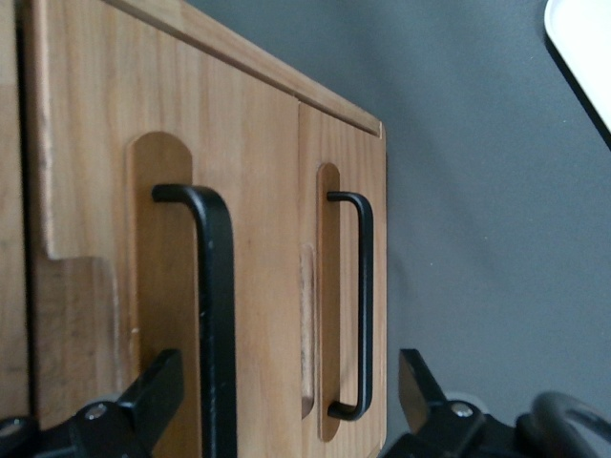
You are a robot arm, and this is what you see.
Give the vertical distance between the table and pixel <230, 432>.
Roughly 10.8 inches

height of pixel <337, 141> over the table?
Roughly 4.6 inches

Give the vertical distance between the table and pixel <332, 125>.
Roughly 4.9 inches

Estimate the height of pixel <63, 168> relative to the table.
Roughly 12.2 inches

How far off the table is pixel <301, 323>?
Roughly 6.7 inches

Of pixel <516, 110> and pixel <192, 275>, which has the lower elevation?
Pixel <516, 110>

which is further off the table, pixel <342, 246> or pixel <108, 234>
Pixel <108, 234>

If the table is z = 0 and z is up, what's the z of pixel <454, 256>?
Roughly 0.0 inches

